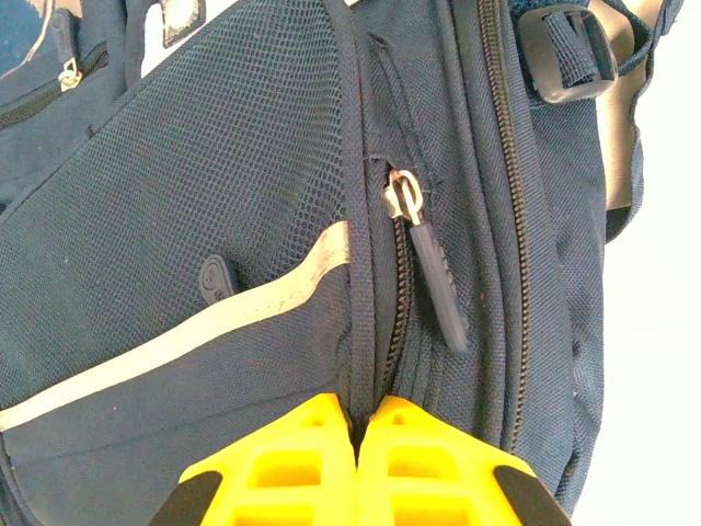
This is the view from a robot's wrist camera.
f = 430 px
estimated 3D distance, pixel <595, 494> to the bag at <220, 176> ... 9.1 in
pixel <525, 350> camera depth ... 4.2 in
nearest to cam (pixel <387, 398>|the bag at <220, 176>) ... Pixel <387, 398>
